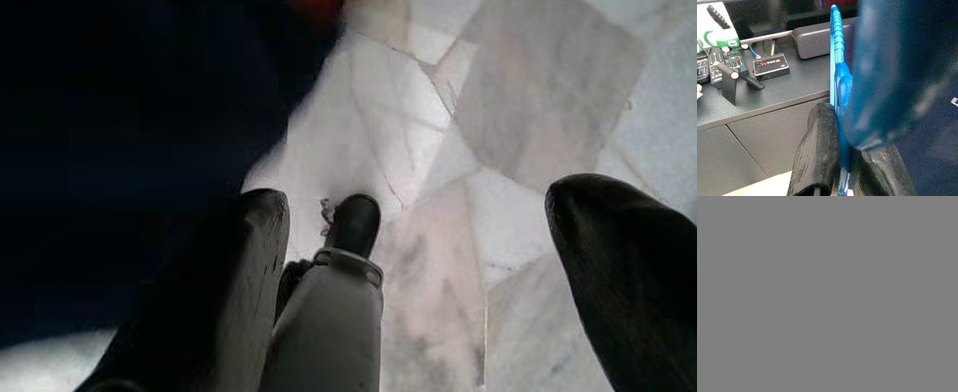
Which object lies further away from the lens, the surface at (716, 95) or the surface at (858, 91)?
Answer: The surface at (716, 95).
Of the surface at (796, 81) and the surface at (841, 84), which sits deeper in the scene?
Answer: The surface at (796, 81).
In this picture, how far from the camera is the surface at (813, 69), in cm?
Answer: 47.2 cm.
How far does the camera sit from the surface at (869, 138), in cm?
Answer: 6.7 cm.
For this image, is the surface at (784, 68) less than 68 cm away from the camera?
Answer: Yes.
